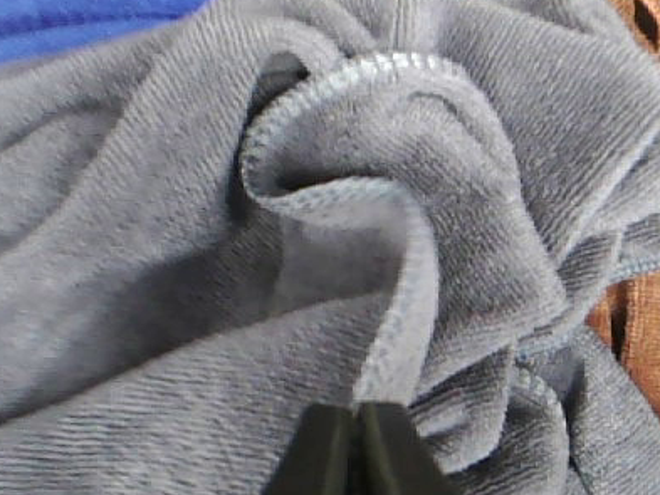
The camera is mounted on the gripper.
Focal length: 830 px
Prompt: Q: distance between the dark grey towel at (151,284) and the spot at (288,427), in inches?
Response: Approximately 1.8 inches.

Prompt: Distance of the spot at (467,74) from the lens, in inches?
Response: 6.9 inches, roughly.

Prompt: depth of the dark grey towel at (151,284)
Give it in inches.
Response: I'd estimate 7.2 inches.

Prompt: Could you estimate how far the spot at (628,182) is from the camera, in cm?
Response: Estimated at 18.0 centimeters.

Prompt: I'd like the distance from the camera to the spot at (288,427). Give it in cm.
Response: About 16.1 centimeters.

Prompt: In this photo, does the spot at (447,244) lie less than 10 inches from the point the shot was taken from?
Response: Yes

